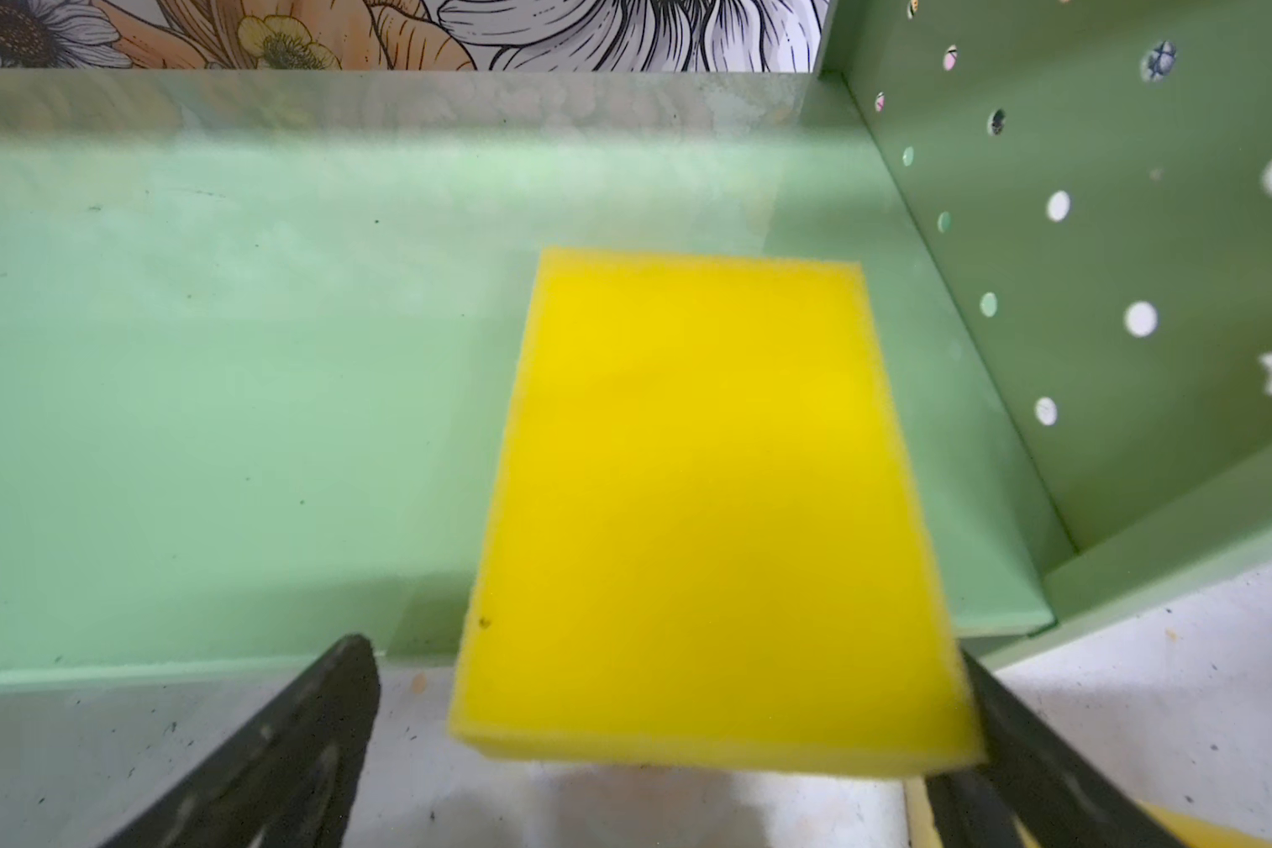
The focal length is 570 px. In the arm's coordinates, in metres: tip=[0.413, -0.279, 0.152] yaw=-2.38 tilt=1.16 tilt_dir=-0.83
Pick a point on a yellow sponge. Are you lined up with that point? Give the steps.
Yellow sponge: at (706, 608)
Spot straight below the gripper: (640, 674)
Error right in the picture ~ 0.008 m
Error up in the picture ~ 0.004 m
Picture right, in the arm's axes = (cos(yaw), sin(yaw)) = (cos(-2.38), sin(-2.38)) = (-0.724, -0.690)
Picture up, in the arm's axes = (-sin(yaw), cos(yaw)) = (0.690, -0.724)
Move = error right * picture right + error up * picture up = 0.008 * (-0.724, -0.690) + 0.004 * (0.690, -0.724) = (-0.003, -0.008) m
Goal = tip + move = (0.413, -0.279) + (-0.003, -0.008) = (0.410, -0.287) m
Length of the move = sqrt((-0.003)**2 + (-0.008)**2) = 0.009 m
Lined up (within 0.02 m)? 0.009 < 0.02, so yes
